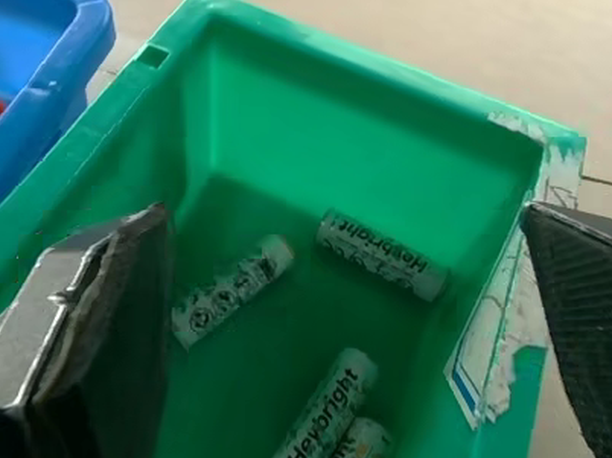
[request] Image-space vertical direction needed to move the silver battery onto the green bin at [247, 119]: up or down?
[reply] Up.
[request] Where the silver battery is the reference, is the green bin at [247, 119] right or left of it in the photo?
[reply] Left.
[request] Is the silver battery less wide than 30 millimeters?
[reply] Yes.
